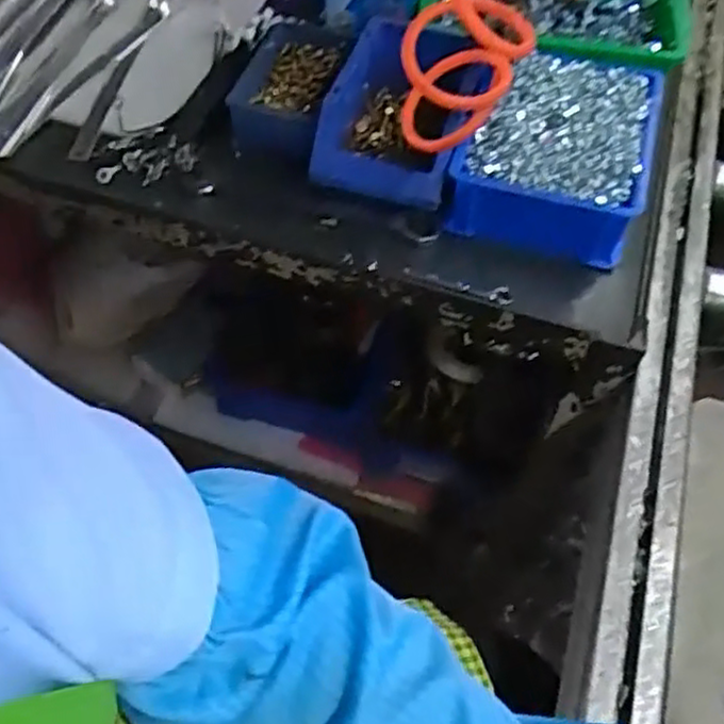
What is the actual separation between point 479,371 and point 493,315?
42.5cm

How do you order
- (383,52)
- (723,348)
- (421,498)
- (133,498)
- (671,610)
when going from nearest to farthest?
(133,498)
(671,610)
(383,52)
(421,498)
(723,348)

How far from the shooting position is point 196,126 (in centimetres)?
71.3

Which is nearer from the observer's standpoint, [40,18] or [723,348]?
[40,18]

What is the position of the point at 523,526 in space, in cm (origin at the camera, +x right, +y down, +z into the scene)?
(18.8, 19.3, 93.9)

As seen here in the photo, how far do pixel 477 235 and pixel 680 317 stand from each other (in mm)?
171

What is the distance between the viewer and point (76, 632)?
0.763ft

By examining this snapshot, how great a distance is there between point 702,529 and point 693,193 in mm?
332

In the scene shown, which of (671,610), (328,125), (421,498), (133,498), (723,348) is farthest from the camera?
(723,348)

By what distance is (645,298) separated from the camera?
24.67 inches

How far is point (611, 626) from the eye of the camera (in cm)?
48.0

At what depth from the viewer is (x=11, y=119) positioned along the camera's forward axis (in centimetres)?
71.0

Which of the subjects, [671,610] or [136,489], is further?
[671,610]

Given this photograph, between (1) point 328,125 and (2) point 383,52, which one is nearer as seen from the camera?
(1) point 328,125

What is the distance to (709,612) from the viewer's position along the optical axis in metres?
0.494

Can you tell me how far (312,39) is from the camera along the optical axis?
0.773m

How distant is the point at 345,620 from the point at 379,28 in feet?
1.871

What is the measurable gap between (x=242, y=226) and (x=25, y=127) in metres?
0.247

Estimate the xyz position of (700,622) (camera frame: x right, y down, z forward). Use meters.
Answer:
(0.202, 0.156, 0.491)

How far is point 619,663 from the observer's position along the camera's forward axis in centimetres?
47.3

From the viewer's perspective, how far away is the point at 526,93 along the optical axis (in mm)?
654

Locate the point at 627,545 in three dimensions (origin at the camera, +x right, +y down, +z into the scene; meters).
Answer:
(0.167, 0.116, 0.511)

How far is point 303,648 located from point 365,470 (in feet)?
2.213
